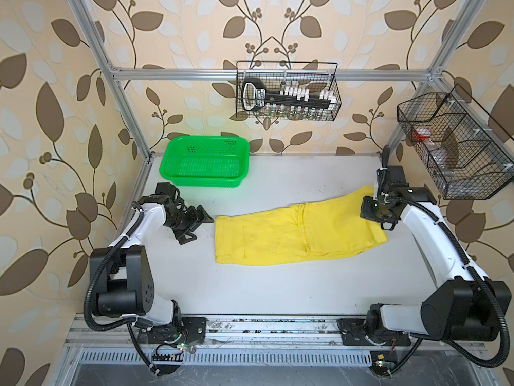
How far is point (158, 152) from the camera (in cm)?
126.2
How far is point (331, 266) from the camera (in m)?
0.913
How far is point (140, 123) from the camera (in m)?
1.124
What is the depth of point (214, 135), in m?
1.181
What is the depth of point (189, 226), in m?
0.779
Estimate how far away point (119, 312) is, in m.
0.445
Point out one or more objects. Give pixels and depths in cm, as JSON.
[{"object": "green plastic basket", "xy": [189, 160], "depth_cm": 120.5}]
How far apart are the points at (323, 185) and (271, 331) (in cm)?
62.0
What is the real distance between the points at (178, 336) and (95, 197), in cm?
53.6
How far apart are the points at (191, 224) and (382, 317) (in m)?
0.585
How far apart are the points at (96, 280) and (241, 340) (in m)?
0.514
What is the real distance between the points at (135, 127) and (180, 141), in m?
0.202
